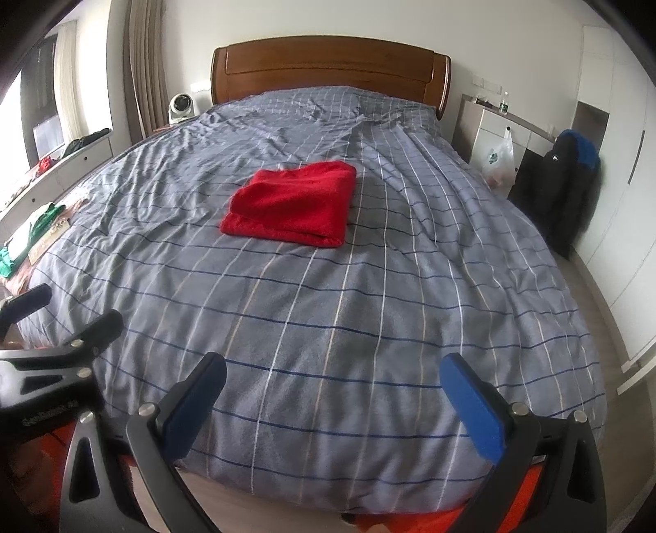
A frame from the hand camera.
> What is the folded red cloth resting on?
The folded red cloth is resting on the bed's grey checked cover.
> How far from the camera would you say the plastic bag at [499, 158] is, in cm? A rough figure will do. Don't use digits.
One hundred sixteen centimetres.
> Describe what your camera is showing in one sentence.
A bedroom is seen from above the foot of a bed, with two dark grippers in the foreground, a window on the left and white cabinets on the right.
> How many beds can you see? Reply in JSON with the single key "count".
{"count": 1}
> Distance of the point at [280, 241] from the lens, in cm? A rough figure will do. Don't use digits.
Thirty-four centimetres.
